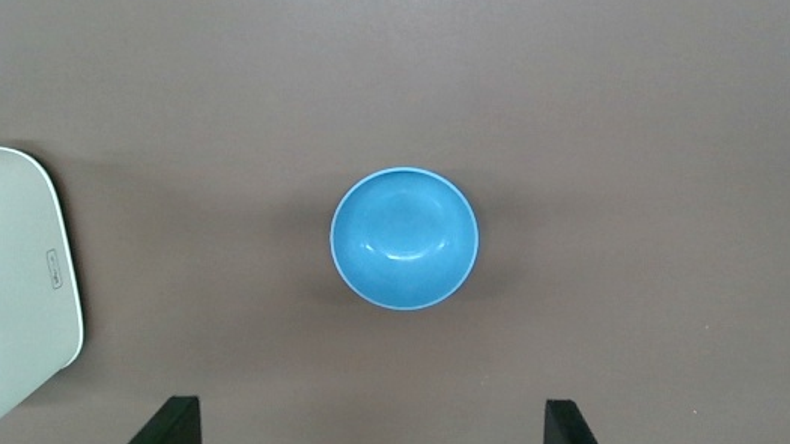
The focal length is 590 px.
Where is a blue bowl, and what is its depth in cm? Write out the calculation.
Position in the image: (402, 226)
Edges: (331, 238), (477, 238)
Apparent span = 477 - 331 = 146 px
True span ≈ 13.8 cm
Distance = focal length × true span / apparent span = 590 × 13.8 / 146 = 55.8 cm
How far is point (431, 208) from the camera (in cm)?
56.9
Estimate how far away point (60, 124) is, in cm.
55.8
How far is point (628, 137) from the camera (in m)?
0.565
